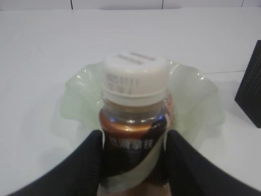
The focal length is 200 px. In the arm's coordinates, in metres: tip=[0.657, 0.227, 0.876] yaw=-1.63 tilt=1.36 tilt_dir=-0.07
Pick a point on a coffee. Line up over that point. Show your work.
Coffee: pixel (134, 123)
Spot straight below the gripper: (134, 144)
Offset right in the image ≈ -0.002 m
Offset up in the image ≈ -0.008 m (measured in the arm's xy plane; from this camera angle, the point appears above the landing spot)
Image right, in the arm's axes = (cos(yaw), sin(yaw)) = (cos(-1.63), sin(-1.63)) = (-0.059, -0.998)
Image up, in the arm's axes = (-sin(yaw), cos(yaw)) = (0.998, -0.059)
Move = offset right · image right + offset up · image up = -0.002 · (-0.059, -0.998) + (-0.008) · (0.998, -0.059) = (-0.008, 0.002) m
New position = tip + move = (0.657, 0.227) + (-0.008, 0.002) = (0.649, 0.229) m
Distance to move = √((-0.008)² + 0.002²) = 0.008 m
Lined up to begin with (within 0.02 m)? 0.008 < 0.02, so yes
